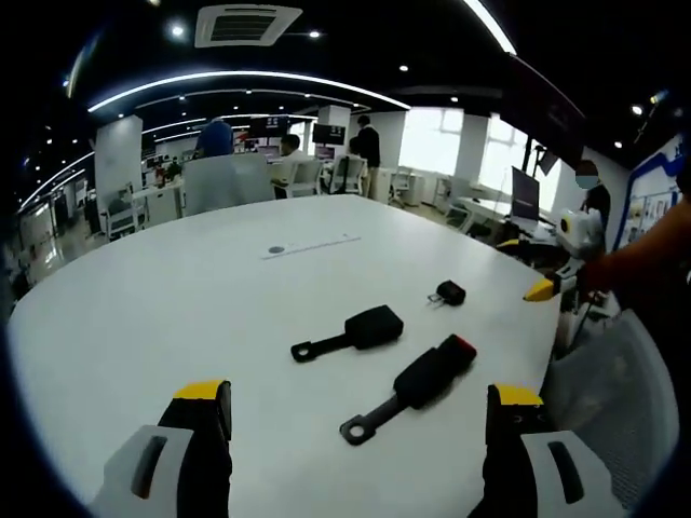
Question: Which one is closer to the lens, point (233, 178) or point (243, 260), in this image? Answer in a sentence.
Answer: Point (243, 260) is nearer the lens.

Question: Which one is closer to the lens, point (447, 297) or point (271, 379), in this image? Answer in a sentence.
Answer: Point (271, 379) is nearer the lens.

Question: Which one is closer to the lens, point (481, 165) or point (293, 382), in this image? Answer in a sentence.
Answer: Point (293, 382) is nearer the lens.

Question: Need depth of point (303, 155) from the camera. No need to be exact. Tell me briefly.
Answer: Close to 2426 millimetres.

